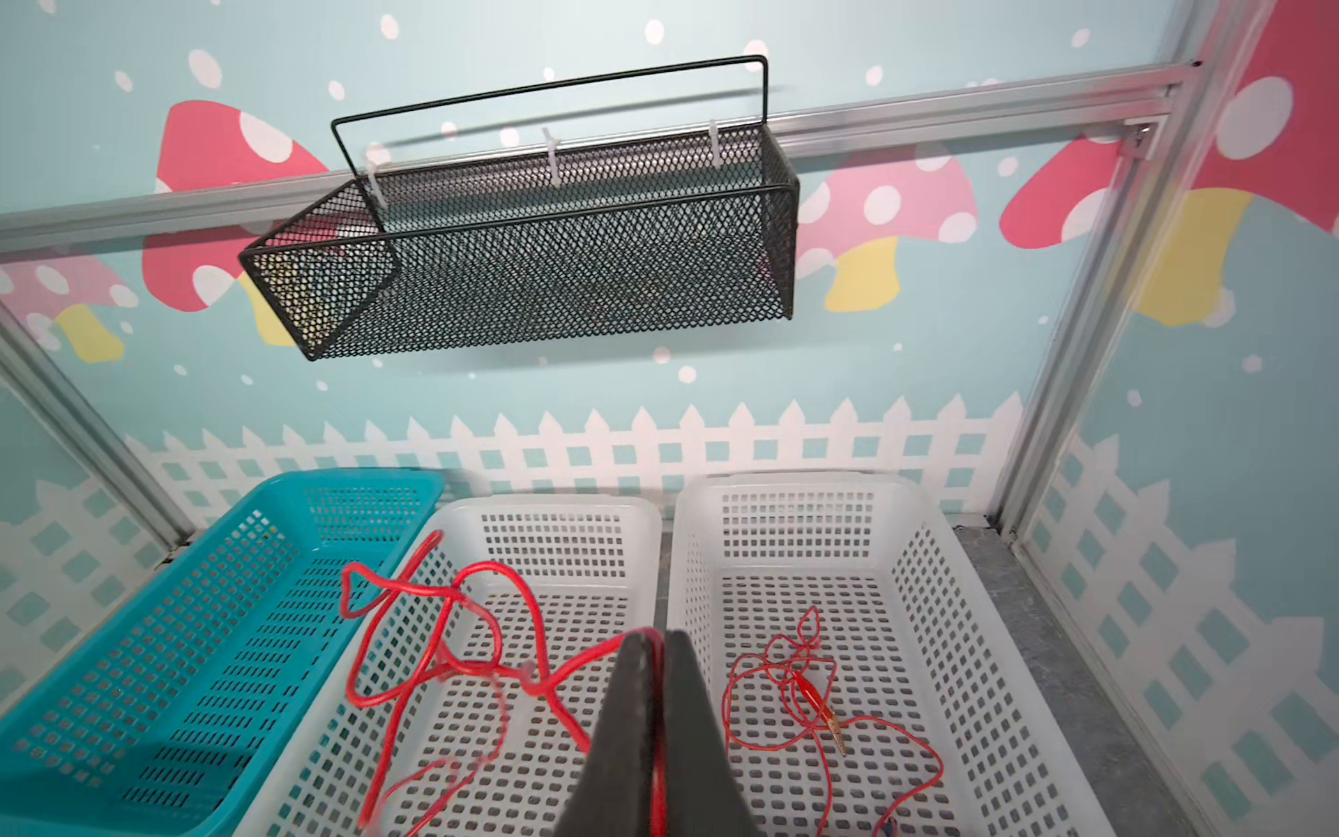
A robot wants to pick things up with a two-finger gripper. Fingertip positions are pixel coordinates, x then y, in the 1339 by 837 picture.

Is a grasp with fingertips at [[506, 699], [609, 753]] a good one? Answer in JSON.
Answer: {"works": false, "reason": "misses"}

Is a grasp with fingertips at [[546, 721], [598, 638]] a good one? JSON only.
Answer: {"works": true}

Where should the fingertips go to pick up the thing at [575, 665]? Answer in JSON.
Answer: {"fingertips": [[552, 725], [582, 637]]}

